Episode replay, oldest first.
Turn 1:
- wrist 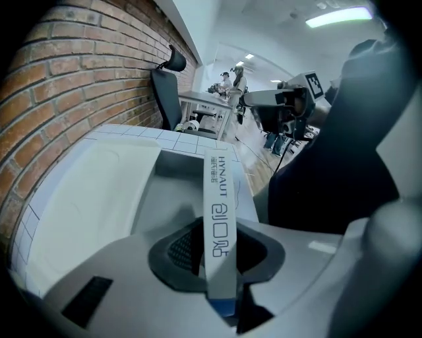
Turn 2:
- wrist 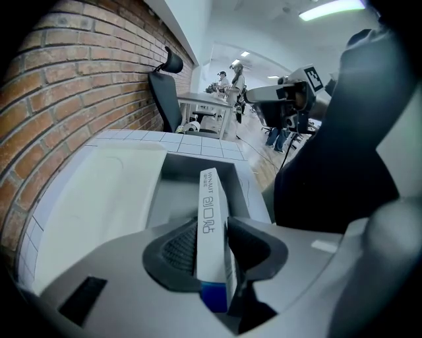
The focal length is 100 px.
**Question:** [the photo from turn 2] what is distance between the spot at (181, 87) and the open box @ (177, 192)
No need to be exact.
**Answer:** 185 centimeters

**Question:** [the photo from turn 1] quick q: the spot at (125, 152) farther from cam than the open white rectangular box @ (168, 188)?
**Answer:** No

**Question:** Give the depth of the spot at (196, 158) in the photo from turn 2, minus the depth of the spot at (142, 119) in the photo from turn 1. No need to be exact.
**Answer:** -43 centimeters

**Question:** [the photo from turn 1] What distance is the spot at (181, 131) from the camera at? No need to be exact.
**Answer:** 82 centimeters

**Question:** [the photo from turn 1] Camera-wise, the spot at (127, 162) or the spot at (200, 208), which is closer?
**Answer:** The spot at (127, 162)

